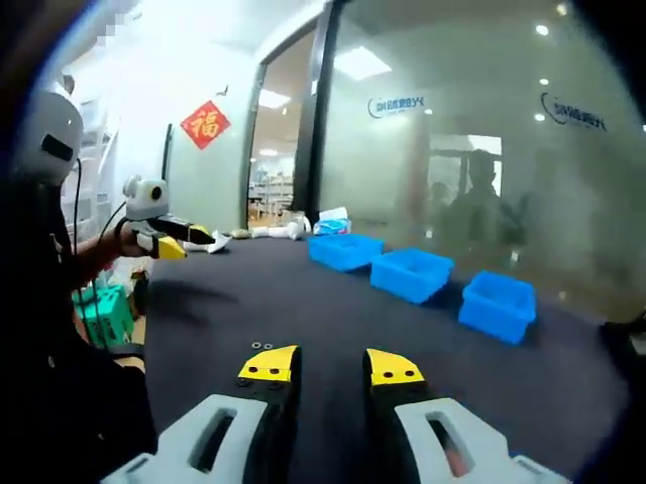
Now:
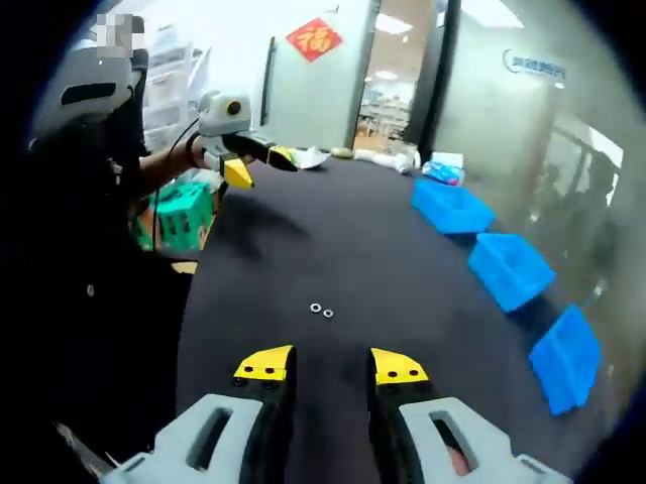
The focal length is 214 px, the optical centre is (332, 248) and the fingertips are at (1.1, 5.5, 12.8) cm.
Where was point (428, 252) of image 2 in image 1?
[337, 288]
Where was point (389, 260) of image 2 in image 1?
[305, 301]
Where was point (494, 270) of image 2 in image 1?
[397, 279]
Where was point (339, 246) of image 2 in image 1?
[263, 301]
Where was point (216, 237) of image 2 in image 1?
[159, 316]
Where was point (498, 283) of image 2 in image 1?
[404, 287]
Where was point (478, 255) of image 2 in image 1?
[378, 273]
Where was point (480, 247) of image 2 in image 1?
[377, 266]
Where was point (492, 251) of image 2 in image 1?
[390, 266]
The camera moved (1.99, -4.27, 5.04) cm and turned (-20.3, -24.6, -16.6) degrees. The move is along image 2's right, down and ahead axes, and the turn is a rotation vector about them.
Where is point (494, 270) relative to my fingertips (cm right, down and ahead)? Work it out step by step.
Match in image 1: (397, 279)
Lens distortion: too large to triangulate
Depth ~ 23.6 cm
Right of the camera ~ 22.5 cm
Down from the camera ~ 3.1 cm
Offset = (right, down, depth) - fingertips = (22.5, 3.1, 23.6) - (1.1, 5.5, 12.8) = (21.4, -2.4, 10.8) cm
Between the fingers? no
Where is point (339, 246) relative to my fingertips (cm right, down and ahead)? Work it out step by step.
Match in image 1: (263, 301)
Lens distortion: too large to triangulate
Depth ~ 27.5 cm
Right of the camera = (x - centre x) * depth / focal length = (339 - 332) * 27.5 / 214 = 0.9 cm
Down from the camera = (y - centre y) * depth / focal length = (246 - 248) * 27.5 / 214 = -0.3 cm
Offset = (right, down, depth) - fingertips = (0.9, -0.3, 27.5) - (1.1, 5.5, 12.8) = (-0.2, -5.8, 14.7) cm
Between the fingers? no
